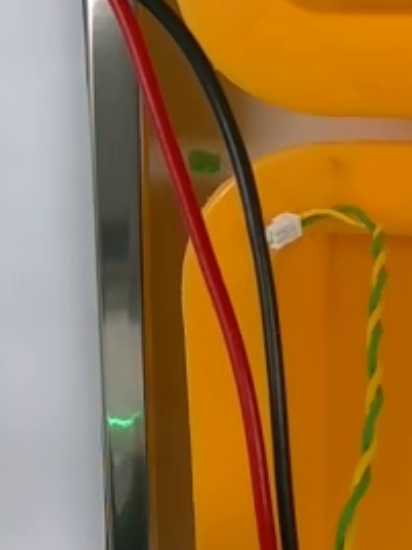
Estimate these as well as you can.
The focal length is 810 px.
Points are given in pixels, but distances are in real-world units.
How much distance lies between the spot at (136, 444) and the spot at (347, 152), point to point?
10.0 centimetres
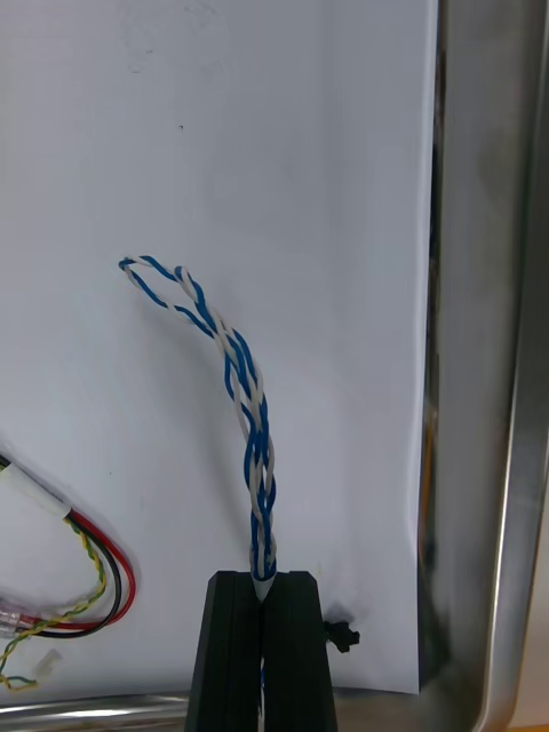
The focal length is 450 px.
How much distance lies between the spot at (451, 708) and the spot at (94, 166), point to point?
21.0 centimetres
